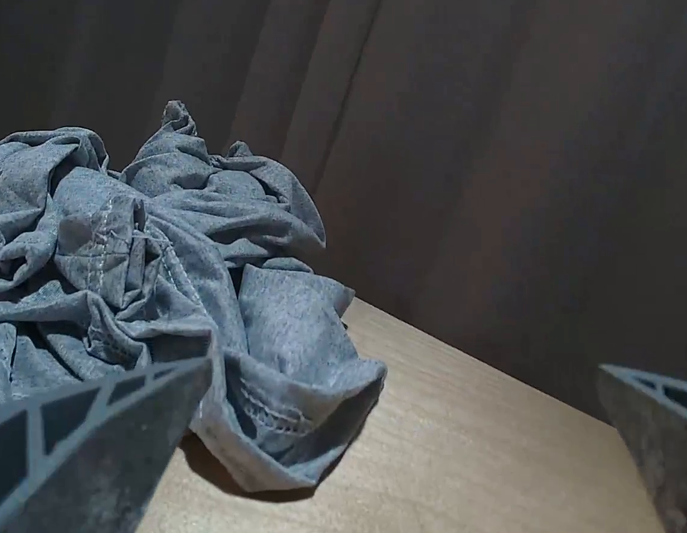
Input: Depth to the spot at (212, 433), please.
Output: Maybe 0.182 meters.
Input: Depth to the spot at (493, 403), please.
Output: Maybe 0.285 meters.
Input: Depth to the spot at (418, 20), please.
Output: Maybe 0.795 meters.
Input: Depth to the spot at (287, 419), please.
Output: Maybe 0.190 meters.
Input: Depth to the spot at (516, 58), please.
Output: Maybe 0.776 meters.
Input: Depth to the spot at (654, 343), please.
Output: Maybe 0.795 meters.
